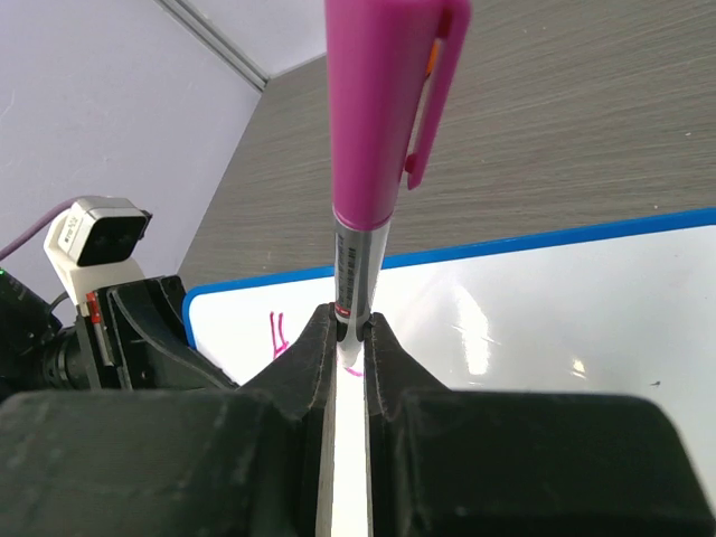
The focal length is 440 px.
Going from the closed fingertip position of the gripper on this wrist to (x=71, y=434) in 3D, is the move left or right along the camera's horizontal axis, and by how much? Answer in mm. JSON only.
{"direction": "left", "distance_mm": 19}

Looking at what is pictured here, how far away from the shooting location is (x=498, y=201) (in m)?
0.37

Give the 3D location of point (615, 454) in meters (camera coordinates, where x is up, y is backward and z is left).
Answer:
(-0.014, -0.032, -0.019)

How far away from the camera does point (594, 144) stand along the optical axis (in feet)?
1.10

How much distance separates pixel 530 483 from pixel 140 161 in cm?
81.4

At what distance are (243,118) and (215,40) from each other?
14.1cm

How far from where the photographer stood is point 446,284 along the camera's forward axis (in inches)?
7.75

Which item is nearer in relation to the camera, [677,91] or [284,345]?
[284,345]

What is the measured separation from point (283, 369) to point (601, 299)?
132 millimetres

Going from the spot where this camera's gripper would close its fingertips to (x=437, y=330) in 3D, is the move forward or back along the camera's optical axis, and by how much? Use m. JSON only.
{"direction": "forward", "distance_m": 0.055}

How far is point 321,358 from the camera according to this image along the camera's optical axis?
3.90 inches

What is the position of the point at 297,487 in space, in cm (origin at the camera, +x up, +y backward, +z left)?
(-3.1, -6.1, 0.9)

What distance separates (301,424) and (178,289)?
0.963ft

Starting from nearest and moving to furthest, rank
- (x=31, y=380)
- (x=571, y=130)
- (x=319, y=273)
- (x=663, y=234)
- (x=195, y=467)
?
1. (x=195, y=467)
2. (x=663, y=234)
3. (x=319, y=273)
4. (x=31, y=380)
5. (x=571, y=130)

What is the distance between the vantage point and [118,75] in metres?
0.70

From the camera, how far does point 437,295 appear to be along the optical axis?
0.20 metres

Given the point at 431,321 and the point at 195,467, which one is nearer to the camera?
the point at 195,467

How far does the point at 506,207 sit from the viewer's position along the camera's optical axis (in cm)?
36.5

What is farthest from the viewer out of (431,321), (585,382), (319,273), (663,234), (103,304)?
(103,304)

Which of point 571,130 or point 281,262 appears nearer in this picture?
point 571,130

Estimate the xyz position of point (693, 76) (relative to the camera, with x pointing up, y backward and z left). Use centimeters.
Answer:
(13.7, -31.0, -23.8)

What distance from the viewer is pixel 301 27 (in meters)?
0.72

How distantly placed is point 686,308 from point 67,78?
800 mm

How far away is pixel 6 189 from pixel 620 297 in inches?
29.35

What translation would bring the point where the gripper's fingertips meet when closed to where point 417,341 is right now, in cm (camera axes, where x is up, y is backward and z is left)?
(-1.8, -6.2, -3.1)

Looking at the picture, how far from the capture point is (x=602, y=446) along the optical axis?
0.105ft

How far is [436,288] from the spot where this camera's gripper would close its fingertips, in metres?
0.06
